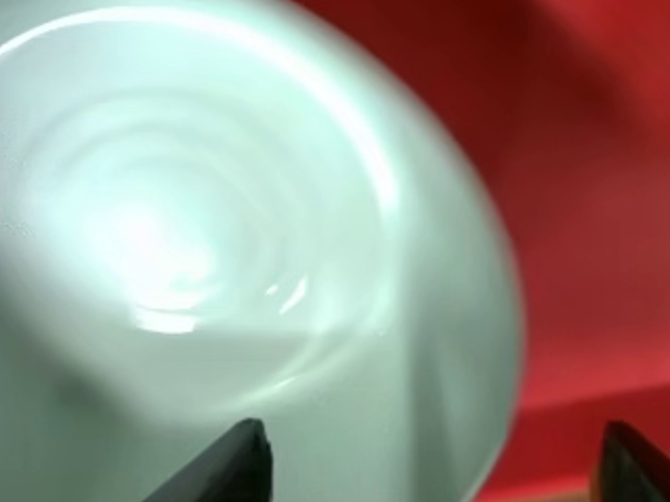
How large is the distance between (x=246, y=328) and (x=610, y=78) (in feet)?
0.28

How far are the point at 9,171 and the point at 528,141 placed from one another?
0.09 metres

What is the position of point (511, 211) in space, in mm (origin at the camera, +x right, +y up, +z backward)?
(36, 8, -135)

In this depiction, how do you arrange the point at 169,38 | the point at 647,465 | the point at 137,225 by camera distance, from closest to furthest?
the point at 647,465, the point at 169,38, the point at 137,225

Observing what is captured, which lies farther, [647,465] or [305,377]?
[305,377]

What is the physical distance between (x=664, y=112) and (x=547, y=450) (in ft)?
0.27

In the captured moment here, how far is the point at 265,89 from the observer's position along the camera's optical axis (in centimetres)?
11.5

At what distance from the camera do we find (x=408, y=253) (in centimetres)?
12.3

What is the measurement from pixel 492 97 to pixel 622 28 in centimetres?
2.7

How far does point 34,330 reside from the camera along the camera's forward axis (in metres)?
0.14

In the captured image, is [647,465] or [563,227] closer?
[647,465]

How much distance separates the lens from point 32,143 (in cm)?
12.4

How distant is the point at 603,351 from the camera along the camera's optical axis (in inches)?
6.00

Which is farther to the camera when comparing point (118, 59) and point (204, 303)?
point (204, 303)

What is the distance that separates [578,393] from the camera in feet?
0.52

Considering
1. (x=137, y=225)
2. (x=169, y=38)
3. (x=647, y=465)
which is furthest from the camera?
(x=137, y=225)

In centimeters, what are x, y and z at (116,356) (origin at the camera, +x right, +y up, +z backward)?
(-4.3, -2.1, -14.5)

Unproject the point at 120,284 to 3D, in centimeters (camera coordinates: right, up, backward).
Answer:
(-4.1, -0.6, -14.0)

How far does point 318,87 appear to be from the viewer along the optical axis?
0.375 ft

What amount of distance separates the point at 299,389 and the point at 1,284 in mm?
59

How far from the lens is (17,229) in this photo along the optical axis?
13.4cm

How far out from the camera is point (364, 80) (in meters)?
0.12

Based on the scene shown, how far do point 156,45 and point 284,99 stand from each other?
0.02 meters
